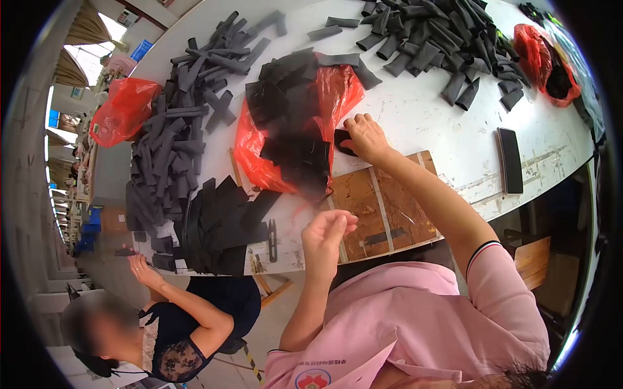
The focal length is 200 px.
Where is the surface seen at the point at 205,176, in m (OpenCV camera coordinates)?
(-0.307, -0.048, 0.541)

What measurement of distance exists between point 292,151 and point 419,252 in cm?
37.1

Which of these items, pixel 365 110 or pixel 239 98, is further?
pixel 239 98

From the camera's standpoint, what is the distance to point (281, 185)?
406 millimetres

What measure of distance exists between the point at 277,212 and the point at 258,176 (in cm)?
9.6

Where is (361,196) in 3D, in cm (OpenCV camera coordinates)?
(10.8, 0.6, 39.1)

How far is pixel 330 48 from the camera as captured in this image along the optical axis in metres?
0.440

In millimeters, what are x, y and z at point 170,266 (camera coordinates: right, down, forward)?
(-492, 262, 551)

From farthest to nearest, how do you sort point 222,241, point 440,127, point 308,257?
point 222,241, point 440,127, point 308,257

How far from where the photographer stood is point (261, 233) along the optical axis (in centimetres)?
46.4

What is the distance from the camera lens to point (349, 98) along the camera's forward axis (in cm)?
40.2

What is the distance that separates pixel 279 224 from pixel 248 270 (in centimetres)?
15.4

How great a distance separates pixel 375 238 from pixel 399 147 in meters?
0.197

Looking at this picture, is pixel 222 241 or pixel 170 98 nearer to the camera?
pixel 222 241

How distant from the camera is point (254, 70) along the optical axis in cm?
52.5

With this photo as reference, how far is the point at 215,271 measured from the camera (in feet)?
1.545

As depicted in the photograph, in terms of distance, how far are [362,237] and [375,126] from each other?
22.0 centimetres

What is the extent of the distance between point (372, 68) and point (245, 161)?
38.4cm

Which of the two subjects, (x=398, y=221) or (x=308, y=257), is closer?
(x=308, y=257)

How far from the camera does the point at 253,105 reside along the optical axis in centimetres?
48.8

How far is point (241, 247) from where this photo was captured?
18.65 inches

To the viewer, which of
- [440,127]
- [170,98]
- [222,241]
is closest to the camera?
[440,127]

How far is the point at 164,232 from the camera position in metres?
0.601
